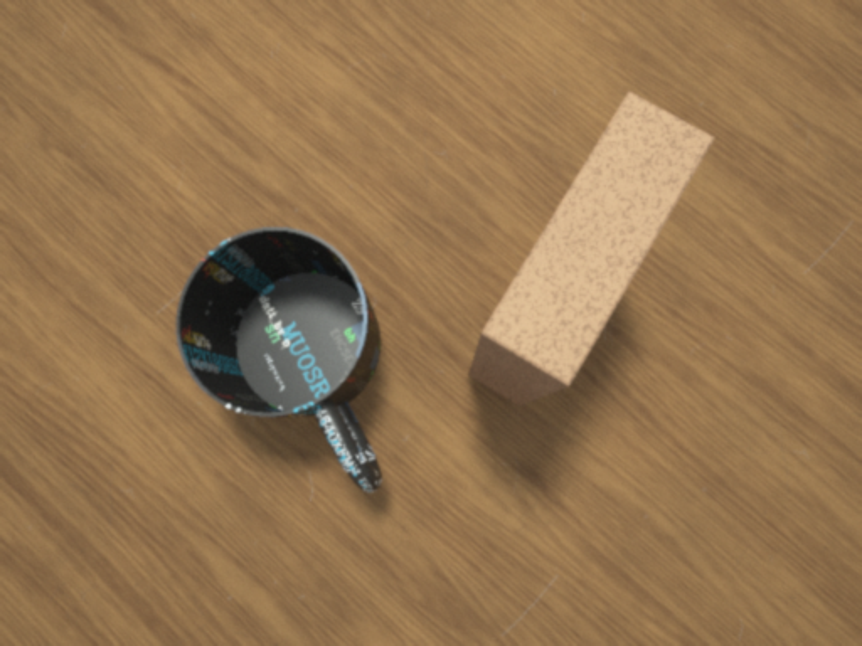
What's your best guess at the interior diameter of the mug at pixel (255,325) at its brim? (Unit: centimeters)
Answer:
7
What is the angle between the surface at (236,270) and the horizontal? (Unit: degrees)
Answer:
89
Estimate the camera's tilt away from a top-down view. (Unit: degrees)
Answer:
9
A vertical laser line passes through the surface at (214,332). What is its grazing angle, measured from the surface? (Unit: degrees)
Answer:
2
